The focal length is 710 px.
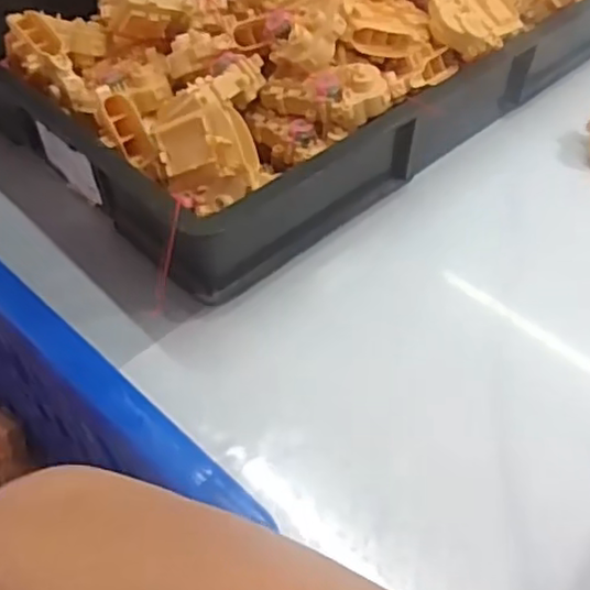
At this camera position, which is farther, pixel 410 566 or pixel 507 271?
pixel 507 271

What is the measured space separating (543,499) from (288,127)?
1.051 ft

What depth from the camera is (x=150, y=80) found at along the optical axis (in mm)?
564

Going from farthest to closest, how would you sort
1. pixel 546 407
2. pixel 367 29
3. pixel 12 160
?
pixel 12 160 > pixel 367 29 > pixel 546 407

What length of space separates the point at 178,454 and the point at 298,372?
10.8cm

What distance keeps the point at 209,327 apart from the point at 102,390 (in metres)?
0.091

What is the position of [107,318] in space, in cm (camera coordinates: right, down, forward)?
(-12.7, 1.5, 49.8)

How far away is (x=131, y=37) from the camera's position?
23.63 inches

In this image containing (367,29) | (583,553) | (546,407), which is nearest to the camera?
(583,553)

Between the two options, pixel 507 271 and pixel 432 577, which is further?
pixel 507 271

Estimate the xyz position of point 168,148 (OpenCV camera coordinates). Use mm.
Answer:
(-87, -103, 497)

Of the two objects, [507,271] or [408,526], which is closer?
[408,526]

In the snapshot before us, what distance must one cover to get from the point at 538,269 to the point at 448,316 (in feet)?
0.338

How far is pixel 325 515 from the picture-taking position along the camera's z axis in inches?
16.32

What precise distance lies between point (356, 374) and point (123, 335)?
0.160 m

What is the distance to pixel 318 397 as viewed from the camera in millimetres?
482

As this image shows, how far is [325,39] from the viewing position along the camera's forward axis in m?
0.522

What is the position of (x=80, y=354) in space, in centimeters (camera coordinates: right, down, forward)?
(-13.4, 3.7, 46.3)

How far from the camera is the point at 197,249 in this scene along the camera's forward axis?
500mm

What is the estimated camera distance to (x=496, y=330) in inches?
19.89

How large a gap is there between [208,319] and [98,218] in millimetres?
145

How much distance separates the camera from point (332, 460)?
44.4cm

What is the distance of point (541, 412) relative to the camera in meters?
0.456
